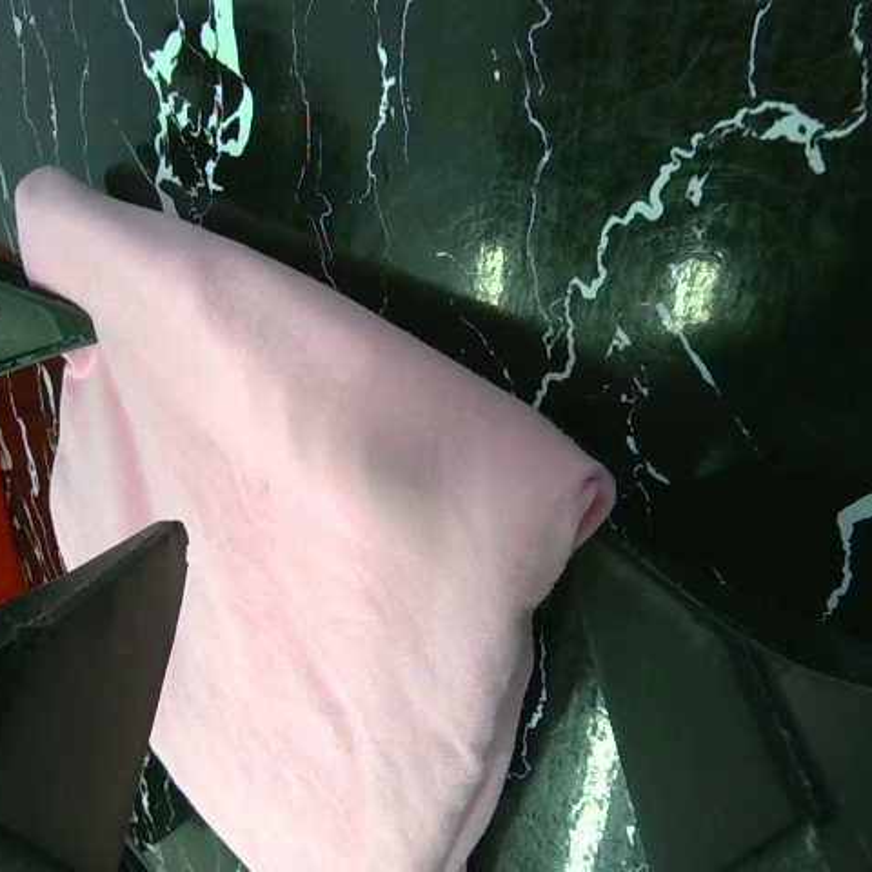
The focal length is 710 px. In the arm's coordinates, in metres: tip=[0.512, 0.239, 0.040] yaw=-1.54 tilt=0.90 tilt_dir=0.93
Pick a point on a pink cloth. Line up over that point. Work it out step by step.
Pink cloth: at (386, 513)
Spot straight below the gripper: (404, 523)
Error right in the picture ≈ -0.005 m
Error up in the picture ≈ 0.001 m
Picture right, in the arm's axes = (cos(yaw), sin(yaw)) = (cos(-1.54), sin(-1.54)) = (0.031, -1.000)
Picture up, in the arm's axes = (-sin(yaw), cos(yaw)) = (1.000, 0.031)
Move = error right * picture right + error up * picture up = -0.005 * (0.031, -1.000) + 0.001 * (1.000, 0.031) = (0.001, 0.005) m
Goal = tip + move = (0.512, 0.239) + (0.001, 0.005) = (0.513, 0.244) m
Distance to move = sqrt(0.001^2 + 0.005^2) = 0.005 m
Lined up already (within 0.02 m)? 0.005 < 0.02, so yes
